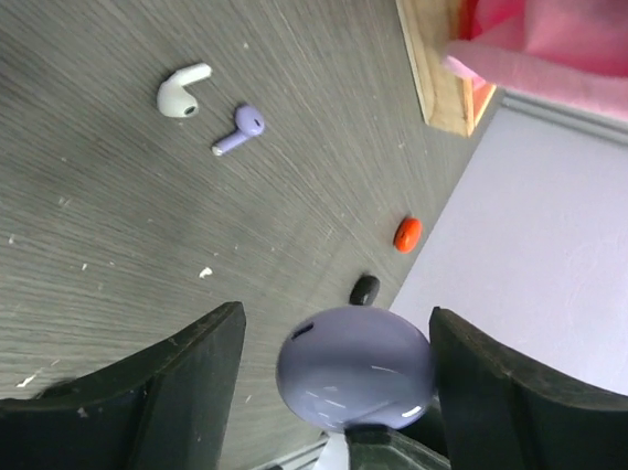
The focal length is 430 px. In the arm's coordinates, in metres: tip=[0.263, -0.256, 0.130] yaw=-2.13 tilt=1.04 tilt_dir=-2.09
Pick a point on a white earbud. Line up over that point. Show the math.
White earbud: pixel (176, 102)
Spot straight below the gripper: (110, 200)
Offset right in the image: about 0.038 m
Offset up in the image: about 0.032 m
Image right, in the arm's axes = (cos(yaw), sin(yaw)) = (cos(-2.13), sin(-2.13)) = (-0.531, -0.848)
Image up, in the arm's axes = (-sin(yaw), cos(yaw)) = (0.848, -0.531)
Move = offset right * image right + offset up * image up = 0.038 * (-0.531, -0.848) + 0.032 * (0.848, -0.531) = (0.007, -0.049) m
Target = tip + move = (0.263, -0.256) + (0.007, -0.049) = (0.270, -0.305) m
Distance to move = sqrt(0.007^2 + (-0.049)^2) = 0.049 m
Lined up before moving (within 0.02 m)? 0.049 >= 0.02, so no
